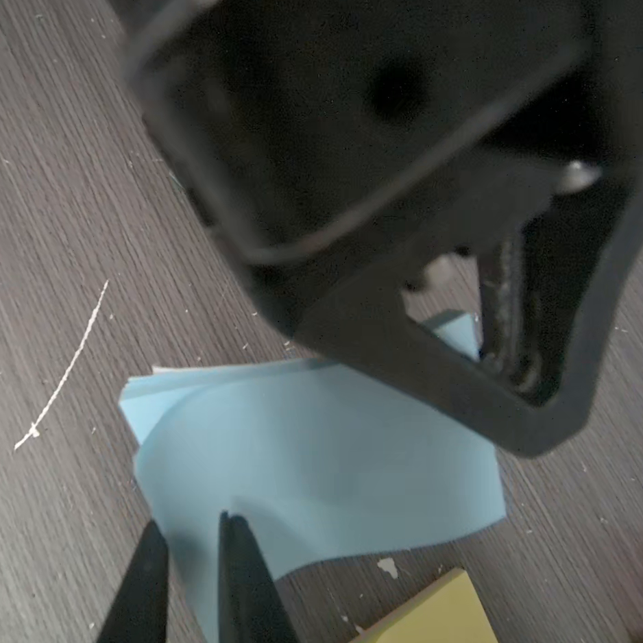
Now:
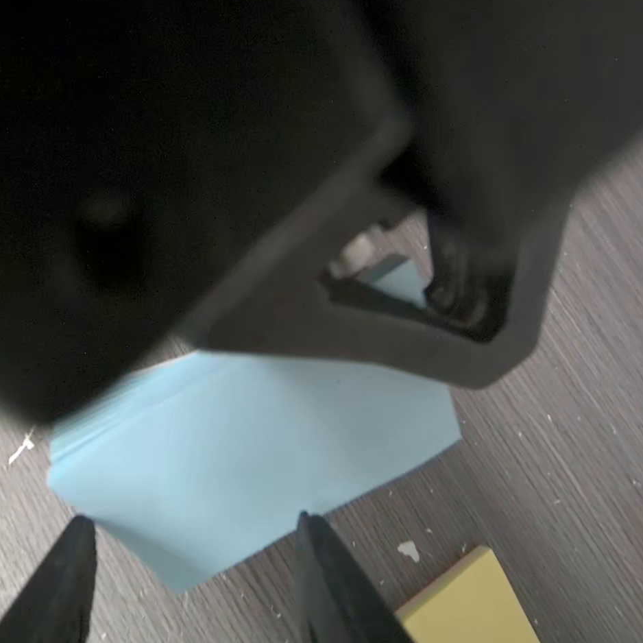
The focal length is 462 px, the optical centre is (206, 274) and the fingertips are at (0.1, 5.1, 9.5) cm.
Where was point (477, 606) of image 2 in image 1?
[449, 627]
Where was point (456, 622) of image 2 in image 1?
[428, 641]
